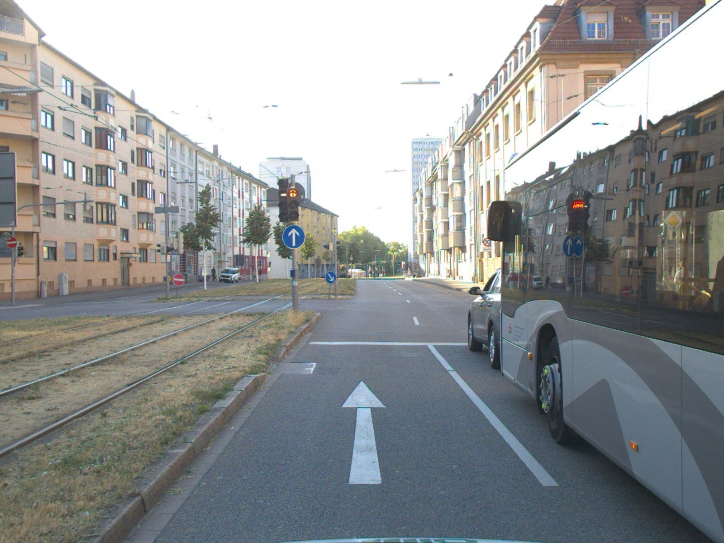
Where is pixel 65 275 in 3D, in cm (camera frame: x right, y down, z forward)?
(-2026, 26, 5055)

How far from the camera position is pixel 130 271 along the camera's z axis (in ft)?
211

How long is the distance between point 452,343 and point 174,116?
9.95 metres

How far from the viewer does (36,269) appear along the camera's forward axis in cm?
4655

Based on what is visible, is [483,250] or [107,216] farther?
[107,216]

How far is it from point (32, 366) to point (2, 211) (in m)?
7.90

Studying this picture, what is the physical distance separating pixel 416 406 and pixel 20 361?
7698 mm

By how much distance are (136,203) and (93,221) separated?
10.2 meters

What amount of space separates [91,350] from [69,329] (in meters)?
5.21

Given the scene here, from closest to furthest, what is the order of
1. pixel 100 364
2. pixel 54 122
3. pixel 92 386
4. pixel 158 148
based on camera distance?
pixel 92 386
pixel 100 364
pixel 54 122
pixel 158 148

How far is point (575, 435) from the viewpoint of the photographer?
20.4 feet

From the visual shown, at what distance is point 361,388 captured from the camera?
31.4ft

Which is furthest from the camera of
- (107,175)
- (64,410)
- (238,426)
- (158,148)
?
(158,148)

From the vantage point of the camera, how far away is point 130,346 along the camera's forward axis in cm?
1518

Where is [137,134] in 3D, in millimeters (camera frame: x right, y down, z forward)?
(-20365, -11879, 66765)

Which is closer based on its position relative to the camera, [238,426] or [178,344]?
[238,426]

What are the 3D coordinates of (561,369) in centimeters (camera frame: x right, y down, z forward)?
(182, 85, 661)

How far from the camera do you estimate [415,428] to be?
7.29 m

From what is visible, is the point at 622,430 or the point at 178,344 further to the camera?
the point at 178,344

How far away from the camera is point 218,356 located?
1264cm

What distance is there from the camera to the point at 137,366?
12.0 m

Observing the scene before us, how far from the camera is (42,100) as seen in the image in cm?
4810

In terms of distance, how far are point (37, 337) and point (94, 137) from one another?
141 feet
